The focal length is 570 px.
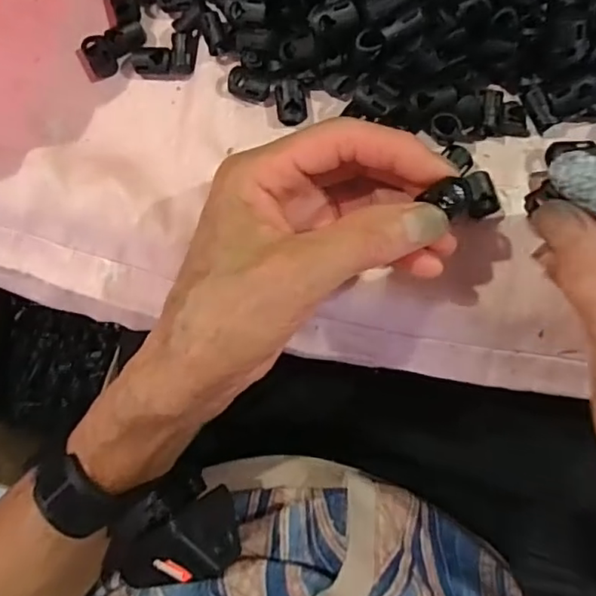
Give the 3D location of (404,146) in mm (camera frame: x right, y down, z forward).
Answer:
(39, -57, 208)

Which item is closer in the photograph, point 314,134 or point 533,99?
point 314,134

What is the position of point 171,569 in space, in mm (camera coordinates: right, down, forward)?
(-57, 117, 271)

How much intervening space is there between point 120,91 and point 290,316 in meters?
0.162

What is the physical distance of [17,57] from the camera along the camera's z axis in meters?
0.268

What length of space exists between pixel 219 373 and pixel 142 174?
4.49 inches

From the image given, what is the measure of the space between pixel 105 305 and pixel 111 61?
12.4 centimetres

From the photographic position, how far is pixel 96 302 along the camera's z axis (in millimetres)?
280

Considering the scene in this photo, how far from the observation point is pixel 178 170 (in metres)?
0.265

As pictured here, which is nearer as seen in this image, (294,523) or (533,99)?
(533,99)

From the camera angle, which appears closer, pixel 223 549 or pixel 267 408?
pixel 223 549

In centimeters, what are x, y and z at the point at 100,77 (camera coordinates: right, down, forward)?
(-10.1, -11.3, 26.9)

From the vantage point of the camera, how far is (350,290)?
26.5cm

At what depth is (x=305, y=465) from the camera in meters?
0.348

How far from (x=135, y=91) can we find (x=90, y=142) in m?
0.035

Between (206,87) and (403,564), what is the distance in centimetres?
24.0

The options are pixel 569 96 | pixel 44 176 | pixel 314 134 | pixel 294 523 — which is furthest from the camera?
pixel 294 523

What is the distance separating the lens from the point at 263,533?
0.996 feet

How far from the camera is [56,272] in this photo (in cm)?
28.0

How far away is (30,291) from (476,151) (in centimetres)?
23.4

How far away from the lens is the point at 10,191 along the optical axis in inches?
10.72

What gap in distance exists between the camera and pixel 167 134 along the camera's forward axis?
0.270 m

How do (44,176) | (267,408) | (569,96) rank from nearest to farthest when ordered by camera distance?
(569,96) < (44,176) < (267,408)
